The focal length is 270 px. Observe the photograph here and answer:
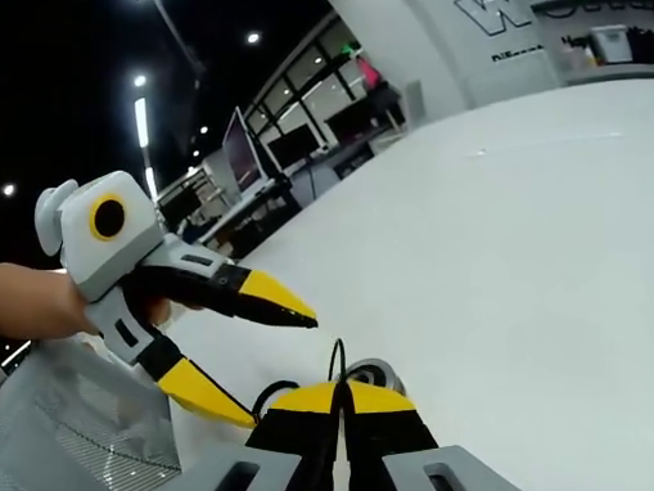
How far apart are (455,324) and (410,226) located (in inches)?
6.80

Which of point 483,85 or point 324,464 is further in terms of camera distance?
point 483,85

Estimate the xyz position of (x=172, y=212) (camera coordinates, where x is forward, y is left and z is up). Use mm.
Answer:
(3072, 1978, 418)

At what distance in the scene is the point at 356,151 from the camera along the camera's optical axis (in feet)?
6.971

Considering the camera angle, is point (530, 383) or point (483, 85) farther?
point (483, 85)

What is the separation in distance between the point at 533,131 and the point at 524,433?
49.4 cm

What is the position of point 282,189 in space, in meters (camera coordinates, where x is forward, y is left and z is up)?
(0.817, 0.139, 0.171)

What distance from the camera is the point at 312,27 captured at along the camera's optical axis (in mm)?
2460

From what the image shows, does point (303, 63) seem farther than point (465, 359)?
Yes

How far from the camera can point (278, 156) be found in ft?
8.037

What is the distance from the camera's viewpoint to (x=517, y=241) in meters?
0.186

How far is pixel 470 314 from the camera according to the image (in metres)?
0.159

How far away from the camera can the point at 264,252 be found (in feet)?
1.954

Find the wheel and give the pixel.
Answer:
(373, 379)

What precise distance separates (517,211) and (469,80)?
3.338ft

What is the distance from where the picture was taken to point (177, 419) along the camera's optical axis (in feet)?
0.717

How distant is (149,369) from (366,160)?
225.2cm

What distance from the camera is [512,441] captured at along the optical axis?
0.077 meters
